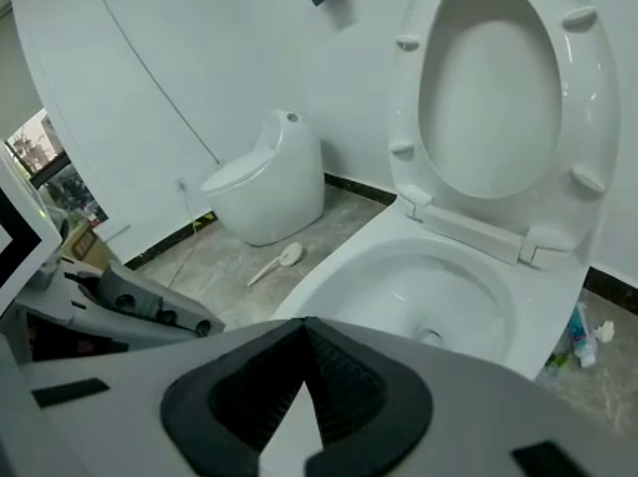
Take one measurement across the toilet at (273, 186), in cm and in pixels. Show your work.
Physical size ≈ 66.8 cm
Edge pixels: (231, 232), (317, 140)
Size in pixels = √((317 − 231)² + (232 − 140)²) = 126 px
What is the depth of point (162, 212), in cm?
161.2
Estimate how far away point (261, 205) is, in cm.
107.2
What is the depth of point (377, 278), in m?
0.45
